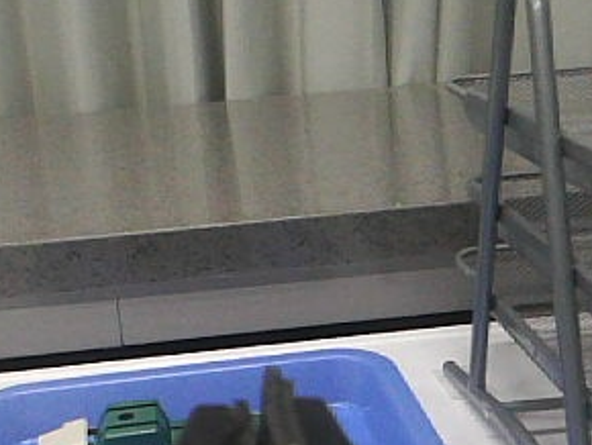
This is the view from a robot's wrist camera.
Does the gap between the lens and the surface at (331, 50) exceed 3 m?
Nope.
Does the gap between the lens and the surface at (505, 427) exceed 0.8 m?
Nope.
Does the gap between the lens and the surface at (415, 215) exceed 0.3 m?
Yep.
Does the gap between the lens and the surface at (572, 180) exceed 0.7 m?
Nope.
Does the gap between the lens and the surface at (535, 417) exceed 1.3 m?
Nope.
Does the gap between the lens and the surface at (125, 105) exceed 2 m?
Nope.
